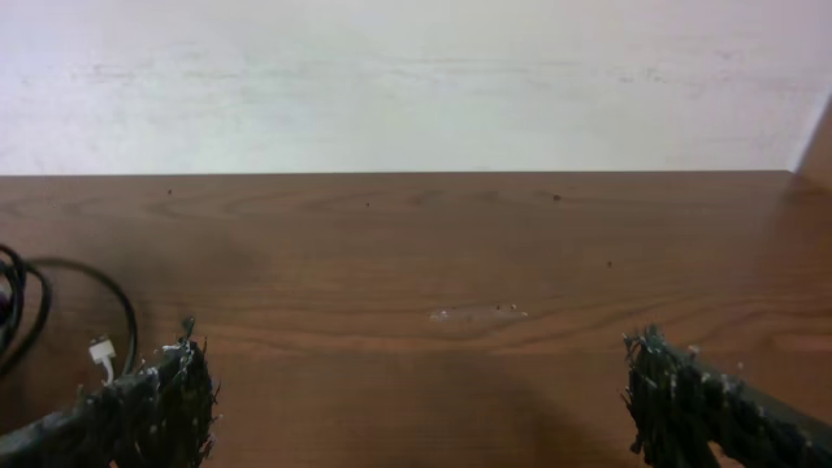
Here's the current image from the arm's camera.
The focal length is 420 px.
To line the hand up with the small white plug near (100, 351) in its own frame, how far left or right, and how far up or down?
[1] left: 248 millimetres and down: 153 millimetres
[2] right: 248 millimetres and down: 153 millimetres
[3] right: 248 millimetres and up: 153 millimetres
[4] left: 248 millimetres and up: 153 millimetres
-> 1
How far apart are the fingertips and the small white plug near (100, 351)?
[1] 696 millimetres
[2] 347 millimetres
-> 2
